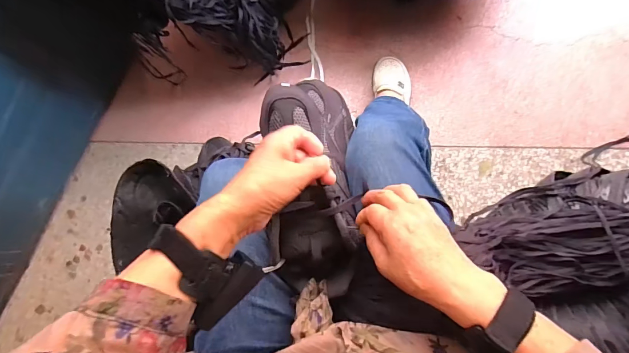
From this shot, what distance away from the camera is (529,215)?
660mm

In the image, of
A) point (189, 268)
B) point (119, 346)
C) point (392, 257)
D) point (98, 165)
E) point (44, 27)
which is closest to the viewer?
point (119, 346)

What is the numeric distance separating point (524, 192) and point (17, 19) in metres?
1.08

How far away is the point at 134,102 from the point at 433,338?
0.91 m

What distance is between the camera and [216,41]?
78.5cm

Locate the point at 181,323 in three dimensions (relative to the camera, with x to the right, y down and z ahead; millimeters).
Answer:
(-99, 110, 267)

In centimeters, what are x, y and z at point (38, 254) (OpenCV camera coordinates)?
(-71.5, 20.2, 92.6)

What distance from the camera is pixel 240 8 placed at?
2.422 ft

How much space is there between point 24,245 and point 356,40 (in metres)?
0.98

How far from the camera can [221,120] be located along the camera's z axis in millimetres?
928

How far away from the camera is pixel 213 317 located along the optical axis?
12.20 inches

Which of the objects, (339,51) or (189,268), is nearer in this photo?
(189,268)

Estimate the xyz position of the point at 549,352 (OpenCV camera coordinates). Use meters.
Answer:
(0.163, 0.122, 0.247)

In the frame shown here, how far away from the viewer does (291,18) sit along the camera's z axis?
0.92 meters

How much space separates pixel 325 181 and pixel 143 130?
30.09 inches

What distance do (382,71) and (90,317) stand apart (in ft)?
2.46

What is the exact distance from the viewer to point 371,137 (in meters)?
0.43

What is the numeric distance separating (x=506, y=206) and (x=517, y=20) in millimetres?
462

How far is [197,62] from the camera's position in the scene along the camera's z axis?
102.6 cm

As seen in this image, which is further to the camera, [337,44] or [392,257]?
[337,44]

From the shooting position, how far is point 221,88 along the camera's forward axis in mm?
980

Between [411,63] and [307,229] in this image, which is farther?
[411,63]

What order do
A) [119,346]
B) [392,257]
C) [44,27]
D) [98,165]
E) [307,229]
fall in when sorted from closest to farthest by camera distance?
[119,346]
[392,257]
[307,229]
[44,27]
[98,165]
